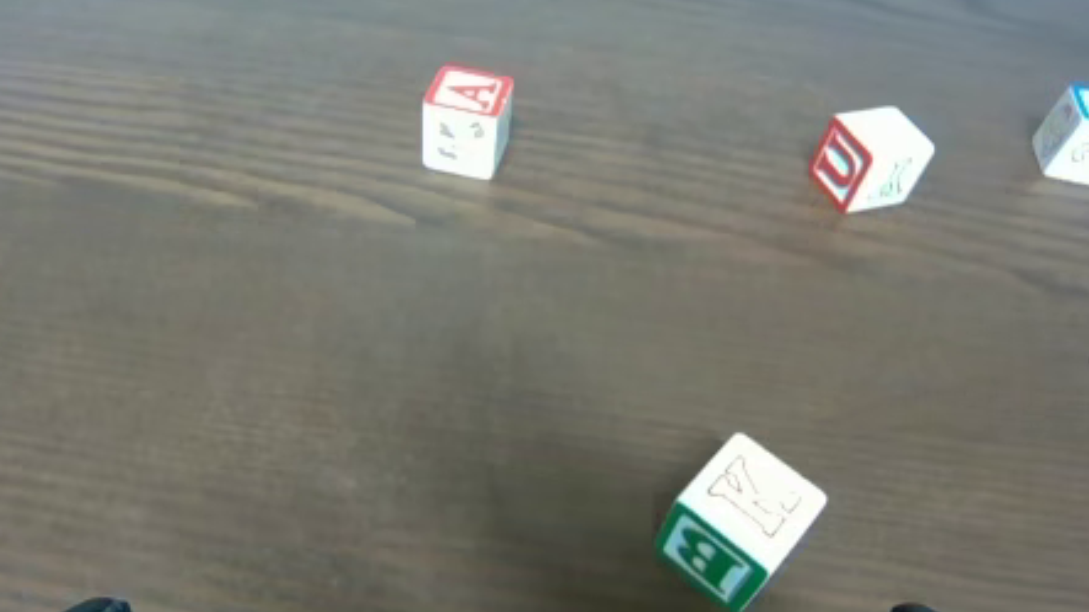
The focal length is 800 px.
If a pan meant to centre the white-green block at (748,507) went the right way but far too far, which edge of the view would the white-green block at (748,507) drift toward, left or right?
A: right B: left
B
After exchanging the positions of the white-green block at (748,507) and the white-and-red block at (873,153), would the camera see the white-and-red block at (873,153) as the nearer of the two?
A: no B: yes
B
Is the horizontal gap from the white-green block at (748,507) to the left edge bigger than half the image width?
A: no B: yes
B
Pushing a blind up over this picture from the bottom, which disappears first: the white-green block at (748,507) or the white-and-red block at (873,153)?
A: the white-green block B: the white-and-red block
A
